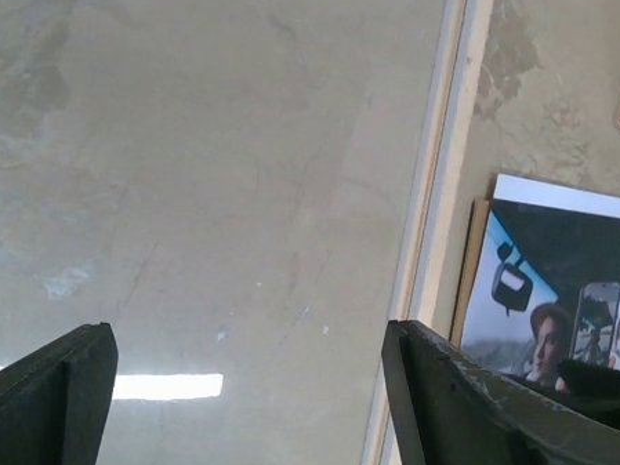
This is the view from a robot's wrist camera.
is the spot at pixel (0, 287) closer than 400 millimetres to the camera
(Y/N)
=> Y
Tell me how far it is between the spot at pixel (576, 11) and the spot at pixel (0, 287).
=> 425 millimetres
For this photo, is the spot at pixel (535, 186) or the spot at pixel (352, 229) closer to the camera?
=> the spot at pixel (352, 229)
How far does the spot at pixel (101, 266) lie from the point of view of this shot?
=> 267 millimetres
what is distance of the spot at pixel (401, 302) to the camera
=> 389 millimetres
